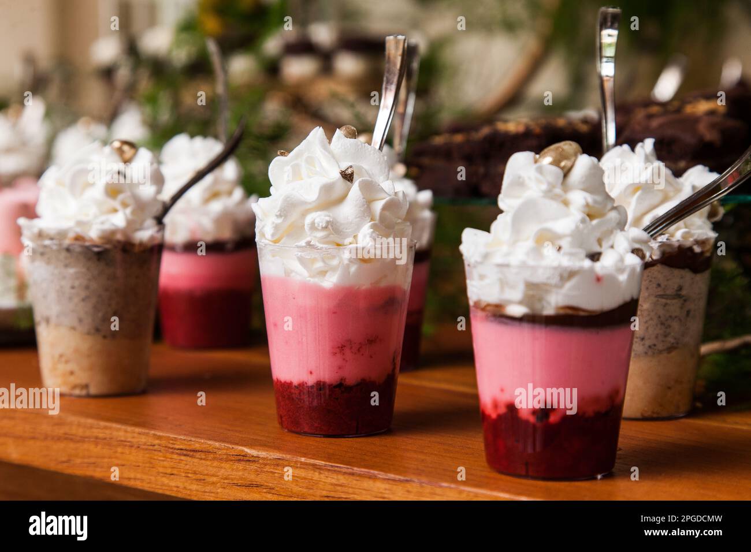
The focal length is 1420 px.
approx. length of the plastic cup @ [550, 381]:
77 millimetres
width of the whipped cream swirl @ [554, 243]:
67 millimetres
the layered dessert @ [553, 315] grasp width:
57 millimetres
